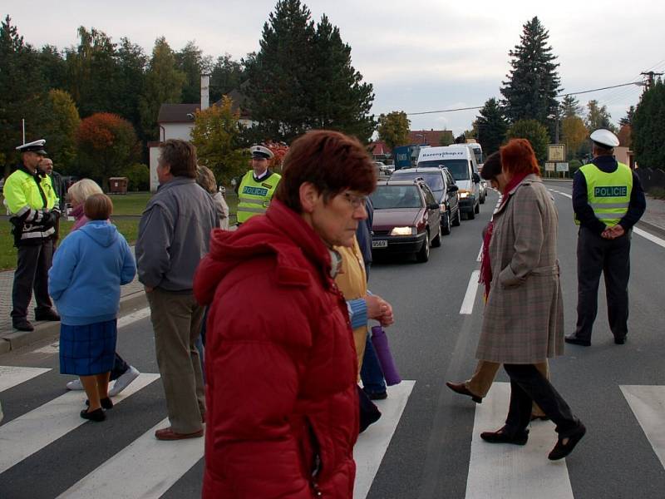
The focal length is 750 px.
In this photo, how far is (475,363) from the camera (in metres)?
7.01

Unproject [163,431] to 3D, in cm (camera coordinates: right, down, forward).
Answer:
(-119, 127, 529)

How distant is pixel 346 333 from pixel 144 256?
3074 mm

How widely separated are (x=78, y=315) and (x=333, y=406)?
4036 mm

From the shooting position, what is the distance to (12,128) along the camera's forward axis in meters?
59.4

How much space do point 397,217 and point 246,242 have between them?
42.1 ft

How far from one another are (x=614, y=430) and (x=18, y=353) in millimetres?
5942

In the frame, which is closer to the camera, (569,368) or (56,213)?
(569,368)

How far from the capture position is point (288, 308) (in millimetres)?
1891

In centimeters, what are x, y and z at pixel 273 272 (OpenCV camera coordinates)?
(-15, 6, 192)

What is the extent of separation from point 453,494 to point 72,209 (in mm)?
3871

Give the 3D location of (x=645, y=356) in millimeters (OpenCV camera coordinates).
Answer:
(2983, 1018, 7184)

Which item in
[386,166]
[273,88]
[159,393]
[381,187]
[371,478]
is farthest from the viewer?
[386,166]

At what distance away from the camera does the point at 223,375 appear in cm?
189

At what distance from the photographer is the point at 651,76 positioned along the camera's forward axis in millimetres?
58719

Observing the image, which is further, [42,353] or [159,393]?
[42,353]

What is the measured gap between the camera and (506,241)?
4.76 m

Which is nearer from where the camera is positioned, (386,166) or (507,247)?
(507,247)

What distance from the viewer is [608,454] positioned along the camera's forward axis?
4.77 m

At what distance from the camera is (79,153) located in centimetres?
7194

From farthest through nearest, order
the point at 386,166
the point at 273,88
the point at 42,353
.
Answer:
1. the point at 386,166
2. the point at 273,88
3. the point at 42,353

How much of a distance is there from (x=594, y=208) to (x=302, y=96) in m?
43.0

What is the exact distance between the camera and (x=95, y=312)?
5.63 meters
